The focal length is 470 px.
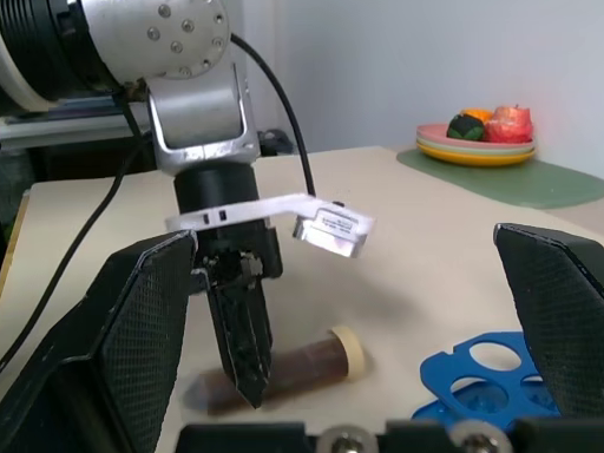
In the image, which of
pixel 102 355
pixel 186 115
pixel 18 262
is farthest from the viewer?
pixel 18 262

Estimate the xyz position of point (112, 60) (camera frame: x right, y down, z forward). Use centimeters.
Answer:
(-9.6, -8.4, 23.9)

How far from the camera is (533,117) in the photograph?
2.656ft

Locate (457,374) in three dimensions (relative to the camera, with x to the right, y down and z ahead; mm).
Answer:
(87, 83, 259)

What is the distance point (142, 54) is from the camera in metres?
0.239

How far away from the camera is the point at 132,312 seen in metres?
0.071

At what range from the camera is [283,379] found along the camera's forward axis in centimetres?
29.1

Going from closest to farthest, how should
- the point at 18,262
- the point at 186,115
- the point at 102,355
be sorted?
the point at 102,355
the point at 186,115
the point at 18,262

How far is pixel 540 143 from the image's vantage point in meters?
0.808

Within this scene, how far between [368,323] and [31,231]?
42.8cm

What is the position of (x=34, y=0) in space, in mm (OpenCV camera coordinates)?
(-128, -108, 226)

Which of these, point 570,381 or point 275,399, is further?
point 275,399

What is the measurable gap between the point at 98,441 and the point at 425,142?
2.610 feet

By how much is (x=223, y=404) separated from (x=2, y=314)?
9.23 inches

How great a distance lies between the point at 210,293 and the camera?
0.257 m

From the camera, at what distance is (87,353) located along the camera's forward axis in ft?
0.199

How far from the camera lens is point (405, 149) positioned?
895mm

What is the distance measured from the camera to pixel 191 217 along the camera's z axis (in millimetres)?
251

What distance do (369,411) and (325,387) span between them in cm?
3.2

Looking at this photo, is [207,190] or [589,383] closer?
[589,383]

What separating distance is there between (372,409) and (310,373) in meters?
0.044

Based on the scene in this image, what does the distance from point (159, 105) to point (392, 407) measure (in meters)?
0.222

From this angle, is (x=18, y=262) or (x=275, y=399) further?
(x=18, y=262)
